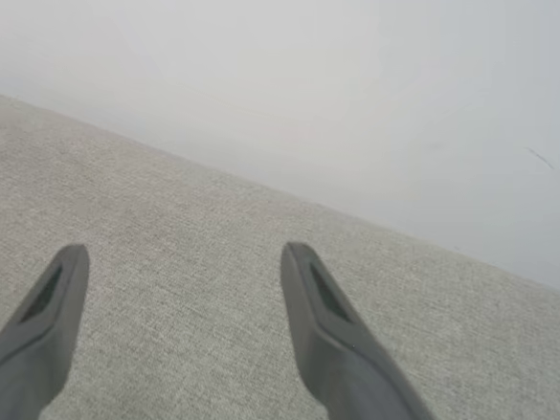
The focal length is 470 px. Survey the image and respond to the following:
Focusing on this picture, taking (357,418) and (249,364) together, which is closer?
(357,418)

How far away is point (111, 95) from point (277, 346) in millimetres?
379

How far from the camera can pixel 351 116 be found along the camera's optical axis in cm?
43.3

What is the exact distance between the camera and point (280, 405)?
18.8 centimetres

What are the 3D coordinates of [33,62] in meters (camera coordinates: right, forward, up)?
(-0.280, 0.497, 0.170)

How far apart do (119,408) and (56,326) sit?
9.9 cm

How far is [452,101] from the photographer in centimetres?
40.6

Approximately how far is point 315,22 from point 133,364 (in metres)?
0.32

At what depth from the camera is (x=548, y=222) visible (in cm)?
43.6

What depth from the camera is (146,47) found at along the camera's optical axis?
450mm

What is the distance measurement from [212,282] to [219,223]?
0.168 feet

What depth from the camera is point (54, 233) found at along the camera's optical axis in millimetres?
228

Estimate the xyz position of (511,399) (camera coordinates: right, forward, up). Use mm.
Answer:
(93, 225, -78)

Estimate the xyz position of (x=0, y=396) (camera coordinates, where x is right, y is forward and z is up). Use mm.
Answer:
(-44, 70, -30)

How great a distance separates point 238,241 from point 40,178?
0.13m

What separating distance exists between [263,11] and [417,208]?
0.722 feet

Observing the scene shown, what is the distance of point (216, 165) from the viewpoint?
0.50 m

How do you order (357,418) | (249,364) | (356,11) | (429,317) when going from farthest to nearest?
(356,11), (429,317), (249,364), (357,418)

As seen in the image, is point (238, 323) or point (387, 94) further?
point (387, 94)

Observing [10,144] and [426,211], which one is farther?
[426,211]

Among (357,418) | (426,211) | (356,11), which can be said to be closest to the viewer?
(357,418)

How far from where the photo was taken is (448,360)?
0.23 m

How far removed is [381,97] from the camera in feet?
1.37
